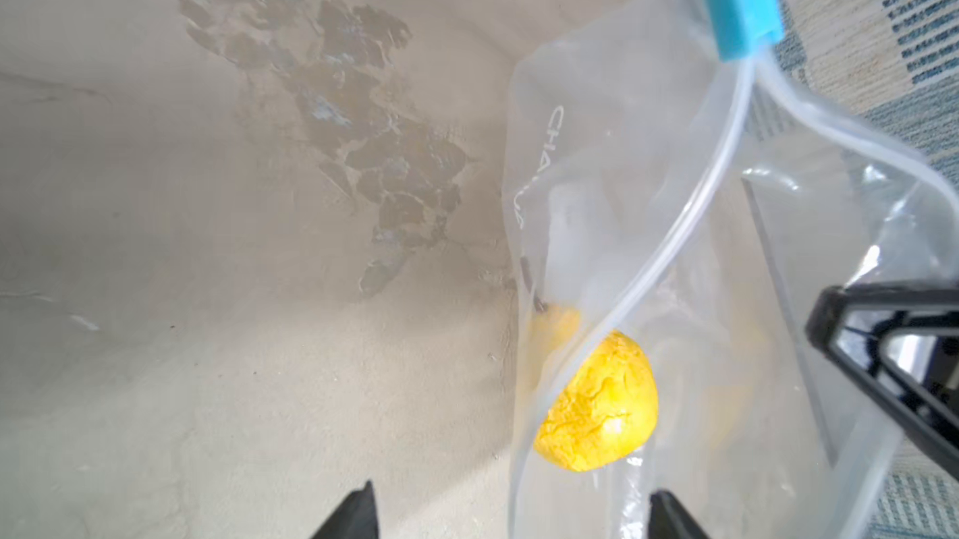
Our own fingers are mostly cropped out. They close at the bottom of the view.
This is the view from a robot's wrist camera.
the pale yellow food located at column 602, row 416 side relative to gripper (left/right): right
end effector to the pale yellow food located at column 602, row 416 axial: 5.9 centimetres
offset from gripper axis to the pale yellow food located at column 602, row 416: right 3.3 centimetres and down 3.2 centimetres
